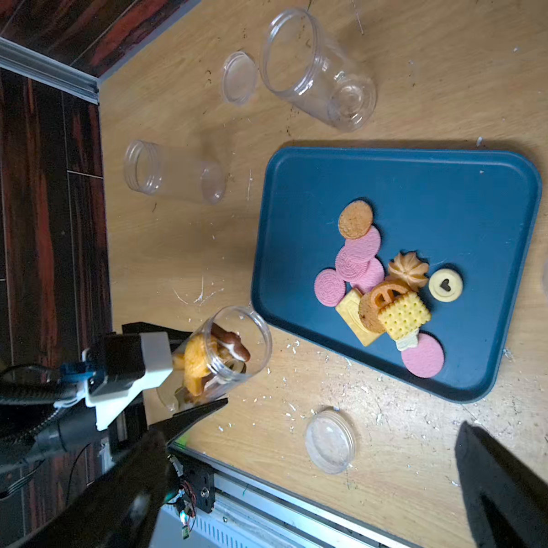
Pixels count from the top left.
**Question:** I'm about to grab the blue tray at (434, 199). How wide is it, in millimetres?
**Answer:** 307

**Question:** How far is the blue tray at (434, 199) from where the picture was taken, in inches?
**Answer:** 12.0

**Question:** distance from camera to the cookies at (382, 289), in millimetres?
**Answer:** 316

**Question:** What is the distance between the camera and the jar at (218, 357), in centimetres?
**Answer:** 26.1

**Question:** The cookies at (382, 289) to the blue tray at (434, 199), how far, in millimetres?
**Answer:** 98

